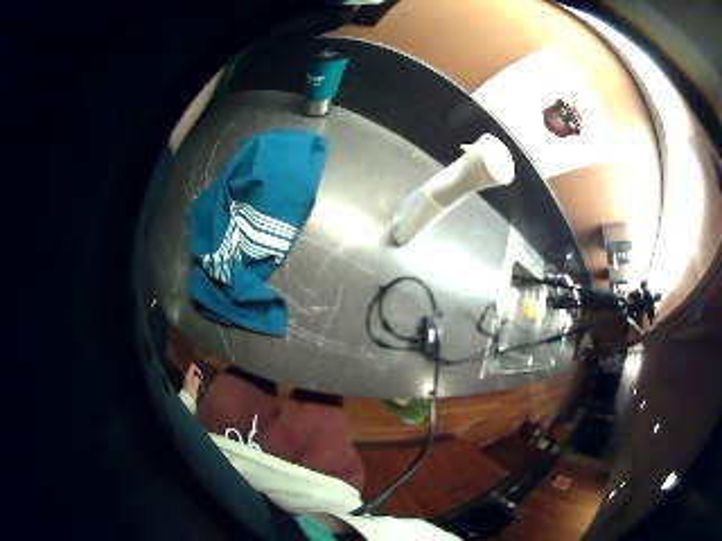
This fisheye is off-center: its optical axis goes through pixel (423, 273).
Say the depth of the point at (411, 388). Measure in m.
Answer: 0.342
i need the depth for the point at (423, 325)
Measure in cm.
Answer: 37.4
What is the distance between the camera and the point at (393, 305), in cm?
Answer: 34.8
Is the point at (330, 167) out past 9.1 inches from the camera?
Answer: yes
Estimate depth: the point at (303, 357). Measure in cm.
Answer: 25.2
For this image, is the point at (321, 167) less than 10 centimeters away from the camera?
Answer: no
